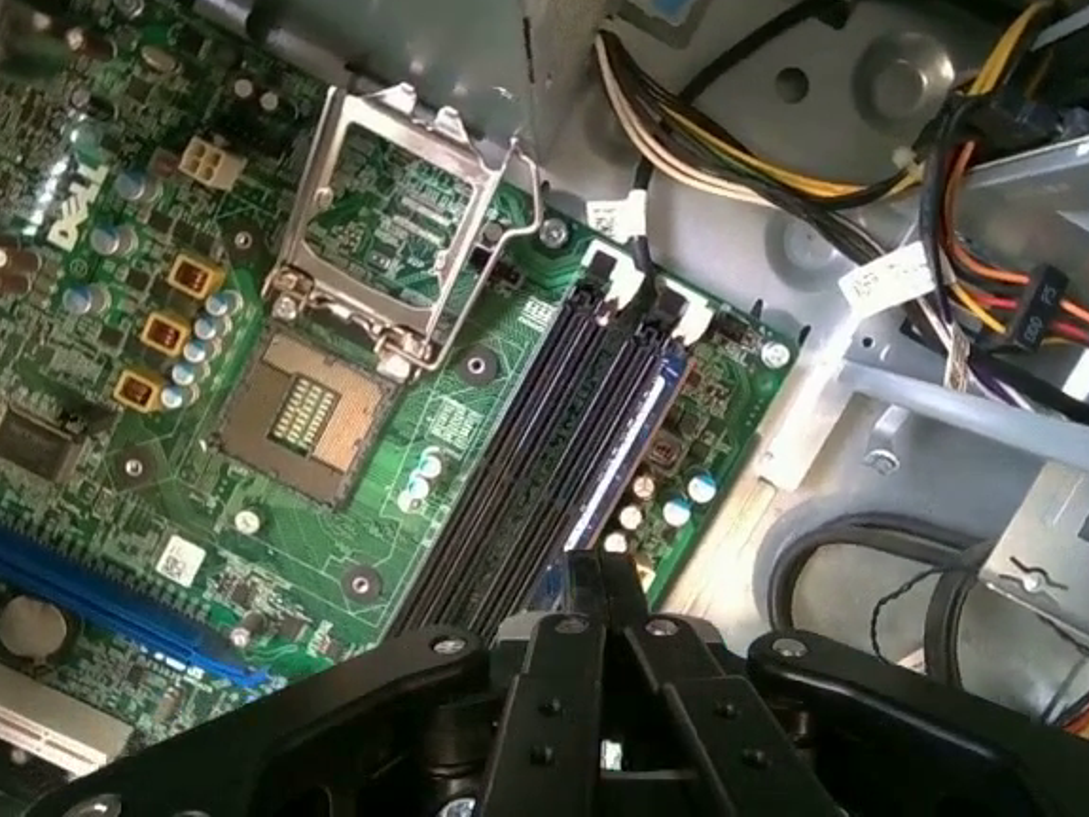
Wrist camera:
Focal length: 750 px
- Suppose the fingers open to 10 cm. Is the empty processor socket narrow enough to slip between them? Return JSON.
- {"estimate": true}
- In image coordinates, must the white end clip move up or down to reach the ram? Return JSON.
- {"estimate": "down"}
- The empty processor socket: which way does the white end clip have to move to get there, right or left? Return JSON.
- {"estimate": "left"}
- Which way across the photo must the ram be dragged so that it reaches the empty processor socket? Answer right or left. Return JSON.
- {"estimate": "left"}
